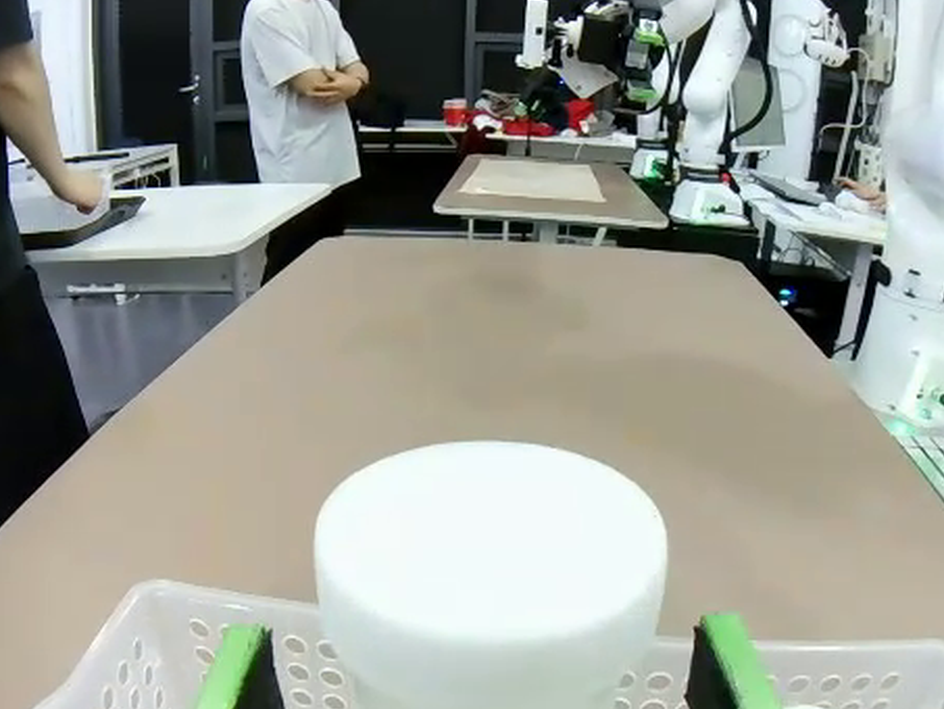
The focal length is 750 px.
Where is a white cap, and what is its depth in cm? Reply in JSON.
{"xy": [492, 572], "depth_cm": 9.4}
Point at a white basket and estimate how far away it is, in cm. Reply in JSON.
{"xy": [899, 695], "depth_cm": 22.3}
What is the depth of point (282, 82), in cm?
206.9
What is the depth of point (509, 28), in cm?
416.5
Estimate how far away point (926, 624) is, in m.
0.338
